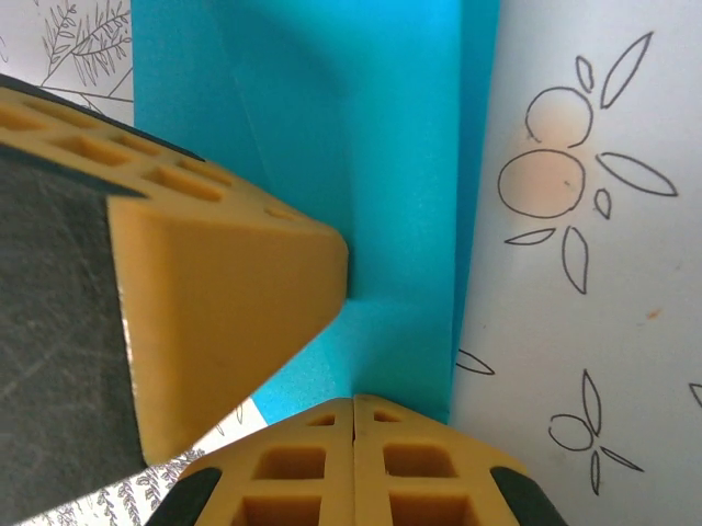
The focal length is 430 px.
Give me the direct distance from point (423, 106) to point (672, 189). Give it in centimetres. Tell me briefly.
About 3.7 cm.

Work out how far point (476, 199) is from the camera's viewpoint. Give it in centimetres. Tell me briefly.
Estimated at 7.3 cm.

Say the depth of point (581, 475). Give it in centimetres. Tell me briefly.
7.2 cm.

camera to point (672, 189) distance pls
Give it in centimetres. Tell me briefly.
Maybe 5.9 cm.

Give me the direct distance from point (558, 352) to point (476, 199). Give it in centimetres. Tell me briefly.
Close to 2.9 cm.

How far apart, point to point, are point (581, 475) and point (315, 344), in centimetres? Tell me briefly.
That's roughly 5.5 cm.

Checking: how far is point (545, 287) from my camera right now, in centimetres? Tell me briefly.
Around 7.0 cm.

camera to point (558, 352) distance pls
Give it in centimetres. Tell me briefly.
Roughly 7.1 cm from the viewpoint.

